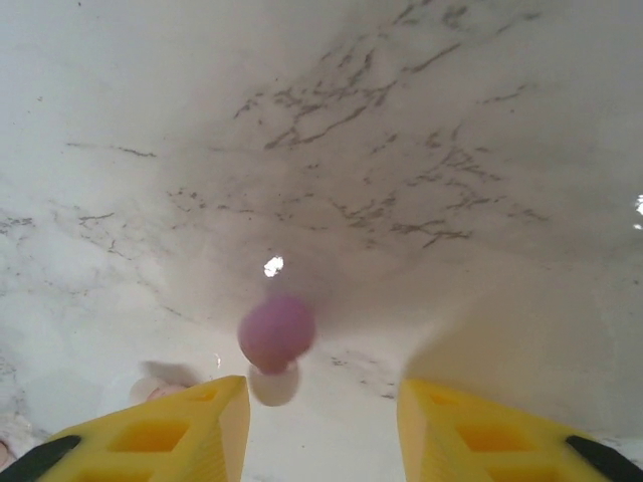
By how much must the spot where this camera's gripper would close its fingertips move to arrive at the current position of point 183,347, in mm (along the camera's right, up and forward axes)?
(-41, 5, 23)

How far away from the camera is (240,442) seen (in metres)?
0.086

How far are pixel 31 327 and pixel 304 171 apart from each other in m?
0.130

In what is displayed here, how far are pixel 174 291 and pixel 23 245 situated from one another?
0.054 meters

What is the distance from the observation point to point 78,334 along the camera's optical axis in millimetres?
134

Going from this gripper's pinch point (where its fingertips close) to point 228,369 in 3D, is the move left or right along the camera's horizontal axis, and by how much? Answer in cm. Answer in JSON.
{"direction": "left", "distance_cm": 2.7}

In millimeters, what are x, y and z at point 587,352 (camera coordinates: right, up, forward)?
(50, -20, 74)

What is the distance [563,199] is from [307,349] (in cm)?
6.4

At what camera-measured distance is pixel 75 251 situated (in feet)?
0.364

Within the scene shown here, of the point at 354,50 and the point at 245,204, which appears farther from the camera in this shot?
the point at 245,204

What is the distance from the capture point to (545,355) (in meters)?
0.077

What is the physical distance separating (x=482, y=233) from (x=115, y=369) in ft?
0.422

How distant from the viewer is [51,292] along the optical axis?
0.414ft

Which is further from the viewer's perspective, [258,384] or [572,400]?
[258,384]

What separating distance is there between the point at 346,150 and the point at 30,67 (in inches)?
2.81

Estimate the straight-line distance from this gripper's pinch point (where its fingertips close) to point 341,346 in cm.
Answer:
1.2

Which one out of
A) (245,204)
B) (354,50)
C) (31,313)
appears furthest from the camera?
(31,313)

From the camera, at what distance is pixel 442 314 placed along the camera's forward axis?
0.080 metres

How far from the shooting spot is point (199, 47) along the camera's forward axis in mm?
70

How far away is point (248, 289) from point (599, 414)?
0.079 meters

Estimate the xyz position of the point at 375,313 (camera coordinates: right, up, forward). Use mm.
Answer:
(12, -15, 86)

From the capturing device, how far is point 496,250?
2.75 inches

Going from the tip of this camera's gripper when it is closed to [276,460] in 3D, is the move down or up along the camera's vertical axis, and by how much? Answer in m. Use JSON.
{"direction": "down", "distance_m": 0.036}

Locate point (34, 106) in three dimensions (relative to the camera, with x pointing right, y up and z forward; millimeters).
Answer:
(-65, 31, 89)

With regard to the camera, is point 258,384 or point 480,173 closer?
point 480,173

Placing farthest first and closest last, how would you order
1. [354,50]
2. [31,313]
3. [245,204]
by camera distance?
[31,313] > [245,204] > [354,50]

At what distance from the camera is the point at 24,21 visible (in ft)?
0.258
